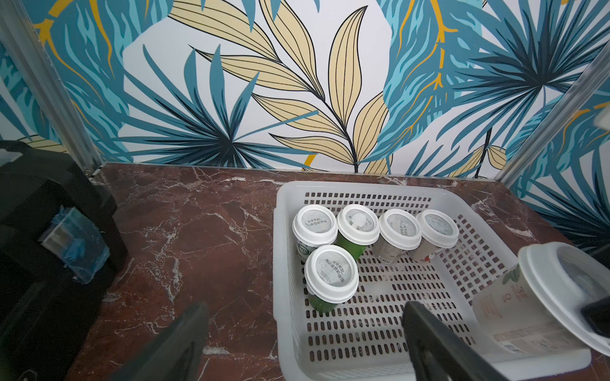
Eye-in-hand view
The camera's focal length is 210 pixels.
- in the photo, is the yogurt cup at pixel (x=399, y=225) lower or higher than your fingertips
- higher
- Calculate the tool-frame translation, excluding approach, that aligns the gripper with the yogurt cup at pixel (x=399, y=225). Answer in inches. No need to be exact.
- right: 6 inches, down: 5 inches
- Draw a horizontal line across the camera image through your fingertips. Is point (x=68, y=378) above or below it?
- below
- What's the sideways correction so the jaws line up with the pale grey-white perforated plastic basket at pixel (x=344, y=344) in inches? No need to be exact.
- right: 2 inches
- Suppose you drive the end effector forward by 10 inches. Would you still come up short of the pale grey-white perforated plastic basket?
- no
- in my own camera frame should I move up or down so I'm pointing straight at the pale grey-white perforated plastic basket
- down
